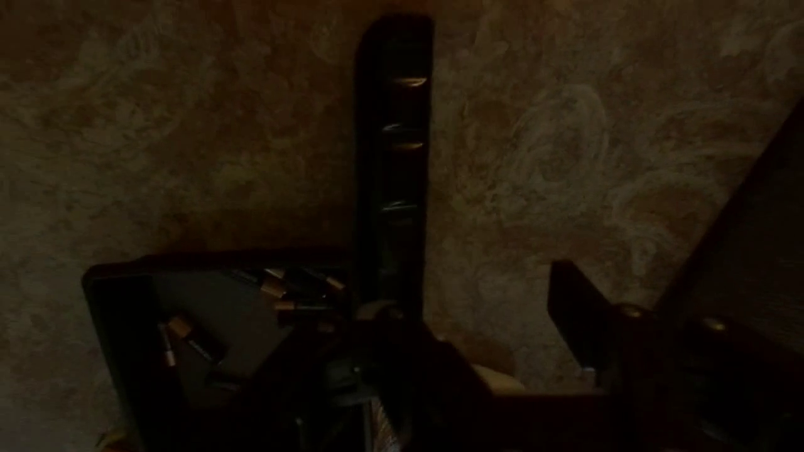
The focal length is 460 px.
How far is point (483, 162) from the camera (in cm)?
31.5
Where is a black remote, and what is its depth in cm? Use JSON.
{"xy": [396, 169], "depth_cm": 27.7}
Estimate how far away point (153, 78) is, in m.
0.289
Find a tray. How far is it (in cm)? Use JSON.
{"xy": [129, 332], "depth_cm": 31.7}
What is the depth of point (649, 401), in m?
0.083
